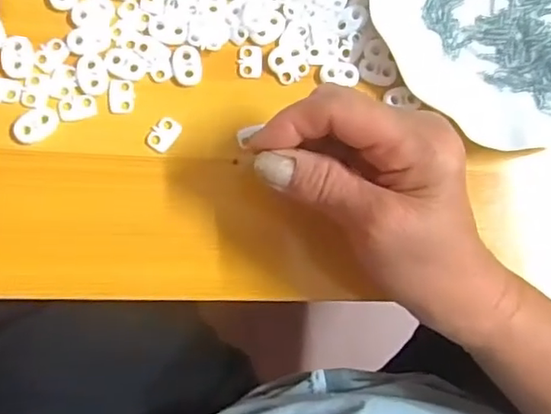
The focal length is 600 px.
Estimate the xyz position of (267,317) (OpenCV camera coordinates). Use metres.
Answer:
(-0.009, 0.147, 0.831)

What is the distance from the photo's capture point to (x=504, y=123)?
331mm

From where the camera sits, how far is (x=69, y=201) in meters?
0.326

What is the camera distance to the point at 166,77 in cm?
32.8

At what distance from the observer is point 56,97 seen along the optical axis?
1.052 feet

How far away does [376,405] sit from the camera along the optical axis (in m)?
0.296

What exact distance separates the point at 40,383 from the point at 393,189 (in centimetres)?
21.6

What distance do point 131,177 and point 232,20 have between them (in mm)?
104

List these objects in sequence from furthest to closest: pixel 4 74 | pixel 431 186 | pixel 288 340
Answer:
1. pixel 288 340
2. pixel 4 74
3. pixel 431 186

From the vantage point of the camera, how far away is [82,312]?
33.3cm

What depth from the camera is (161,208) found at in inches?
12.94

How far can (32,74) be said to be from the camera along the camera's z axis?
320mm

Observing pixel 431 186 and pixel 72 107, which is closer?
pixel 431 186

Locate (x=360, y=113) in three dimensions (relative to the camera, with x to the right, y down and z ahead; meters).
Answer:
(0.036, -0.040, 0.245)

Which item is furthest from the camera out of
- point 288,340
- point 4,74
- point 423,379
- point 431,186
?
point 288,340

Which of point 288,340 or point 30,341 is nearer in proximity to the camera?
point 30,341

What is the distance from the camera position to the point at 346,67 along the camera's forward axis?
336mm

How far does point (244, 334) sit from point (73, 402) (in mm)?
500

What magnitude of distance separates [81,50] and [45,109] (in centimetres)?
3.7

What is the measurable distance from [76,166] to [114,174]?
0.066 ft

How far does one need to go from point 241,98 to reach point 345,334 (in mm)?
543

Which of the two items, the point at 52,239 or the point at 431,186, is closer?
the point at 431,186

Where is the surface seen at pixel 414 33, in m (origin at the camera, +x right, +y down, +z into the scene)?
(0.081, -0.102, 0.334)
